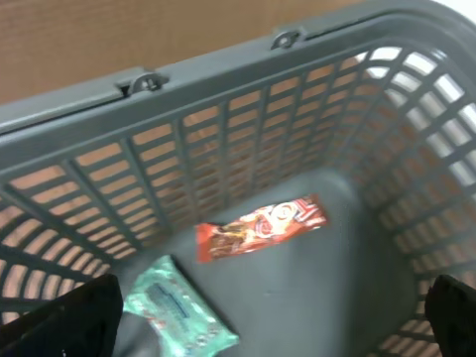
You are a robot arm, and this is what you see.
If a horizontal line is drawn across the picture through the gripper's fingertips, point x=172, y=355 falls below it.
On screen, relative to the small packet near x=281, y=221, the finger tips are lower.
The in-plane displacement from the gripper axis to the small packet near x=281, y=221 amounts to 1.1 centimeters to the right and 16.0 centimeters down.
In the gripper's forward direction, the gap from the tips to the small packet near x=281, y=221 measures 27.7 centimeters.
